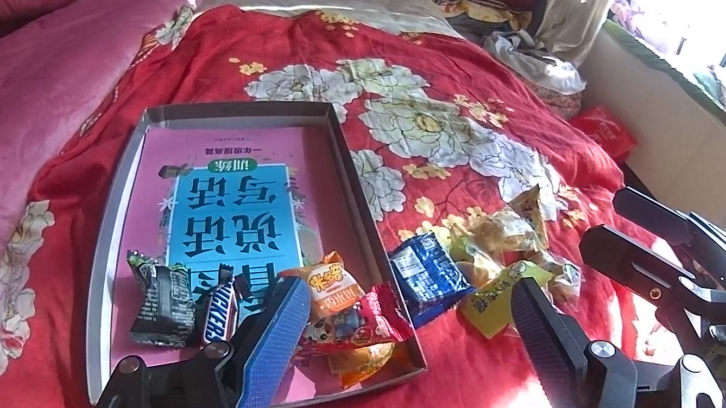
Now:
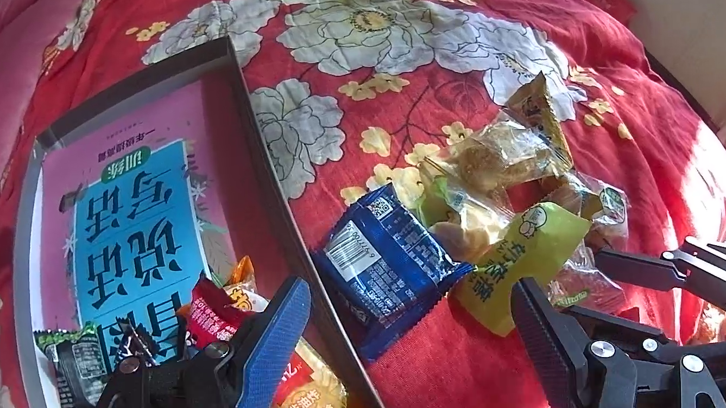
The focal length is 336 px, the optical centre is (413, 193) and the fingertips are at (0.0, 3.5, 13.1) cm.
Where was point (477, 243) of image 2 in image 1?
[482, 277]
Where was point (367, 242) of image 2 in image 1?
[418, 260]
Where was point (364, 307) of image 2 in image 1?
[411, 295]
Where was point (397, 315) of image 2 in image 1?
[429, 306]
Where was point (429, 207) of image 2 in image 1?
[453, 253]
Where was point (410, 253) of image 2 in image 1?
[442, 272]
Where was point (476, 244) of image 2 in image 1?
[481, 277]
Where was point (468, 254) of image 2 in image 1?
[476, 282]
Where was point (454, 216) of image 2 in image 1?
[469, 259]
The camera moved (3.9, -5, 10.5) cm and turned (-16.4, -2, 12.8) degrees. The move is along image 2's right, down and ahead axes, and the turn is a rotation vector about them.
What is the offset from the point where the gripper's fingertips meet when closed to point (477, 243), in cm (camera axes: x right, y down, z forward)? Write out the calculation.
Match in image 1: (482, 277)
Lens distortion: small
With the camera's turn undone = (482, 277) rotated by (16.4, 2, -12.8) degrees = (499, 162)
Parallax in y = 162 - 243 = -81 px
Pixels from centre = 162 - 193 = -31 px
Depth = (focal length · move down - pixels from centre · move ahead) / parallax = (336 · (-5) - (-31) · 10.5) / (-81) = (-1680 - (-325.5)) / (-81) = -1354.5 / (-81) = 16.7 cm
Right of the camera = (x - centre x) · depth / focal length = (477 - 413) · 16.7 / 336 = 3.2 cm
Down from the camera = (y - centre y) · depth / focal length = (243 - 193) · 16.7 / 336 = 2.5 cm
Offset = (right, down, depth) - fingertips = (3.2, 2.5, 16.7) - (0.0, 3.5, 13.1) = (3.2, -1.0, 3.6) cm
Between the fingers? no
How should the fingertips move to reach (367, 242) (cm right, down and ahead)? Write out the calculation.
Match in image 1: (418, 260)
Lens distortion: small
With the camera's turn undone = (418, 260) rotated by (16.4, 2, -12.8) degrees = (433, 160)
Parallax in y = 160 - 242 = -82 px
Pixels from centre = 160 - 193 = -33 px
Depth = (focal length · move down - pixels from centre · move ahead) / parallax = (336 · (-5) - (-33) · 10.5) / (-82) = (-1680 - (-346.5)) / (-82) = -1333.5 / (-82) = 16.3 cm
Right of the camera = (x - centre x) · depth / focal length = (367 - 413) · 16.3 / 336 = -2.2 cm
Down from the camera = (y - centre y) · depth / focal length = (242 - 193) · 16.3 / 336 = 2.4 cm
Offset = (right, down, depth) - fingertips = (-2.2, 2.4, 16.3) - (0.0, 3.5, 13.1) = (-2.2, -1.1, 3.2) cm
Between the fingers? no
